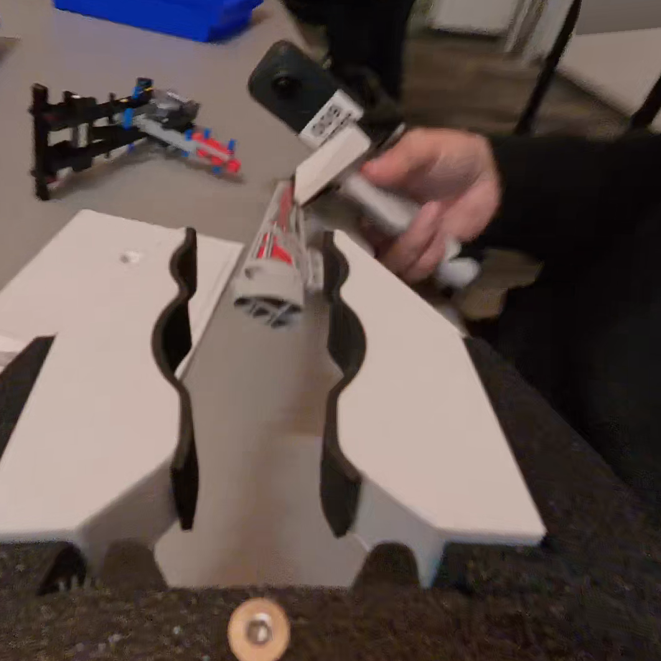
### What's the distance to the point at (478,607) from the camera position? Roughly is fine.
60 mm

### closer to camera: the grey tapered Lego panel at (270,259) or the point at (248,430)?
The grey tapered Lego panel at (270,259)

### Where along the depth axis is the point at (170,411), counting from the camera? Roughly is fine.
78 mm

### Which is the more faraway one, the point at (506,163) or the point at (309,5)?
The point at (309,5)

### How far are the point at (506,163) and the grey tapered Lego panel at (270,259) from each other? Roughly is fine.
228 mm

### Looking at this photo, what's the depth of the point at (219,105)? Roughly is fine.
529 mm

